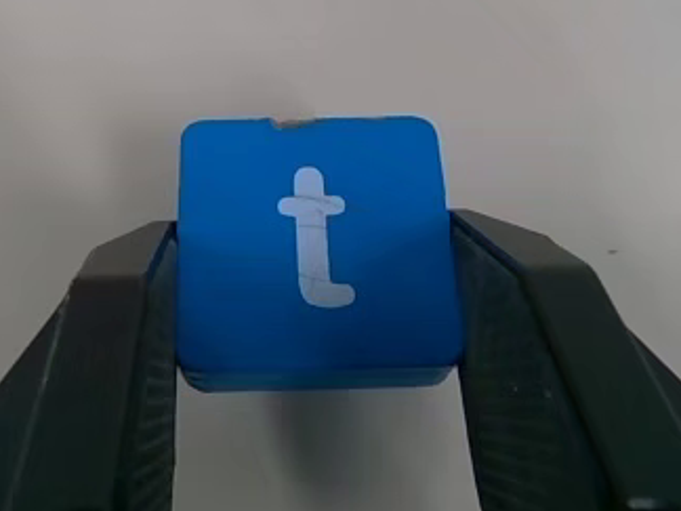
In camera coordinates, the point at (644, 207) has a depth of 0.124 m.
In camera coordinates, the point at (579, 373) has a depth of 0.068 m.
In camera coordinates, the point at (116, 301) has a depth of 0.073 m.
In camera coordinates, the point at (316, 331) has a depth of 0.091 m.
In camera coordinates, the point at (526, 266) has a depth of 0.078 m.
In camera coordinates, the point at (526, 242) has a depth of 0.087 m.
